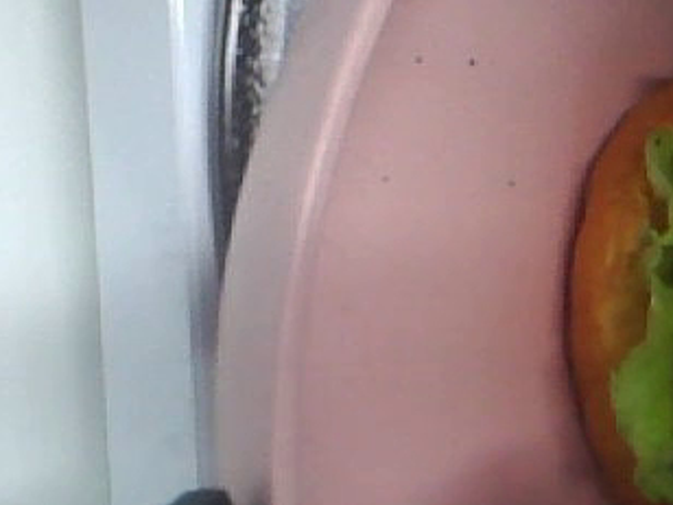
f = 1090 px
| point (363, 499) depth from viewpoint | 164 millimeters |
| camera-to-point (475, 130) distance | 175 millimeters |
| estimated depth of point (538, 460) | 187 millimeters |
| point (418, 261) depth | 169 millimeters |
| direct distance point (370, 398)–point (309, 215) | 50 millimeters |
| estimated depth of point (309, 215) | 122 millimeters |
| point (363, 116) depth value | 161 millimeters |
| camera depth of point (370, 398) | 165 millimeters |
